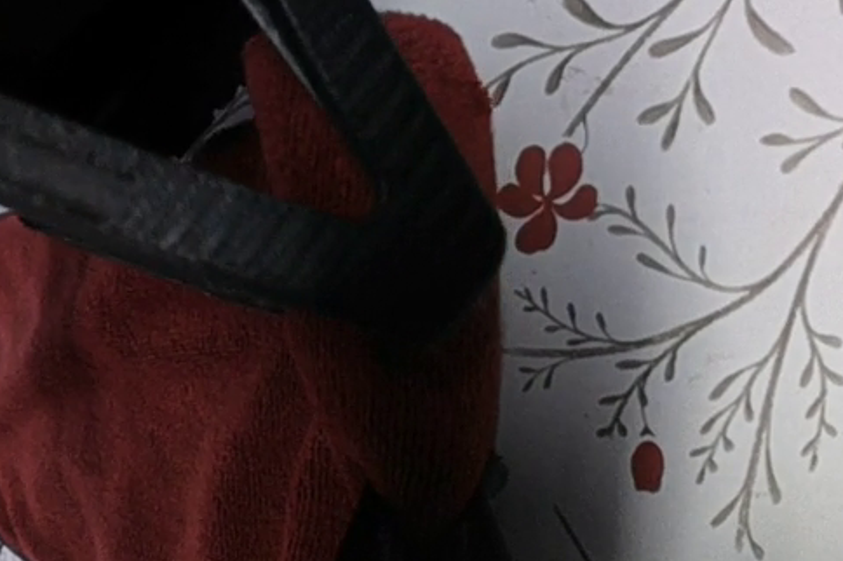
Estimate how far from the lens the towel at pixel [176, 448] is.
0.125 metres.
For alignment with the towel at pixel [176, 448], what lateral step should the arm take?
Left 0.059 metres.
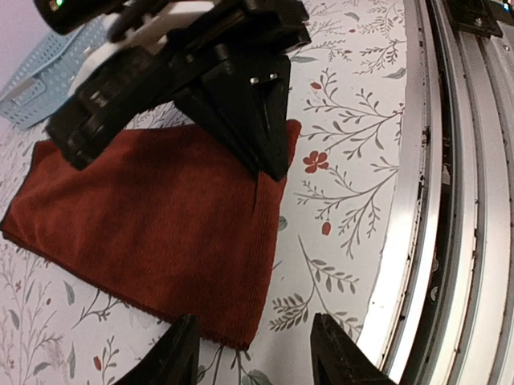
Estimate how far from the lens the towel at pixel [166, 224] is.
0.185 metres.
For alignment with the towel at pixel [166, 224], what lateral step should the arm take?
Left 0.062 metres.
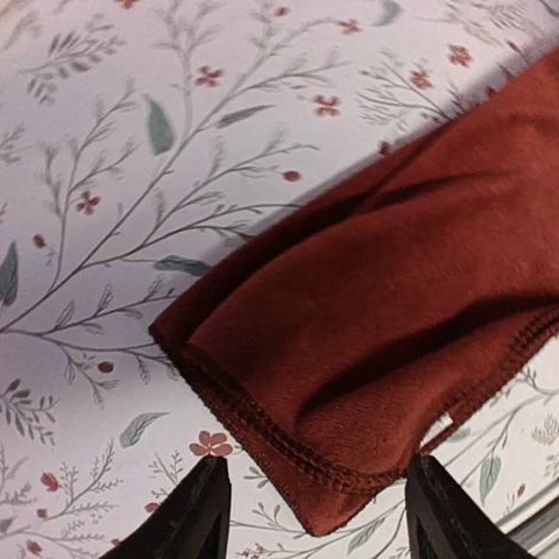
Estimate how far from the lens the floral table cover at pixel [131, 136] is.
0.173 metres.
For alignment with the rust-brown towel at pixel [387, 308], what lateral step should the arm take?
Right 0.031 metres.
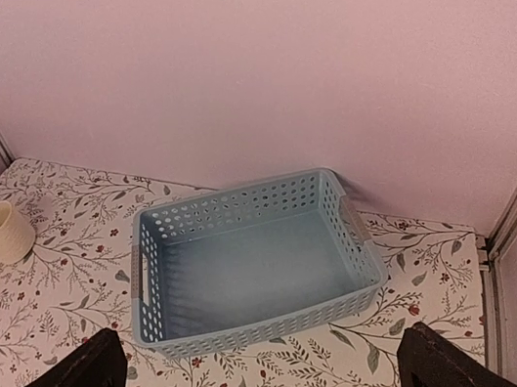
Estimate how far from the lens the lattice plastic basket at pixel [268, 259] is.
0.474 metres.
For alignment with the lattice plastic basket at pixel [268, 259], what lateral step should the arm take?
Right 0.015 metres.
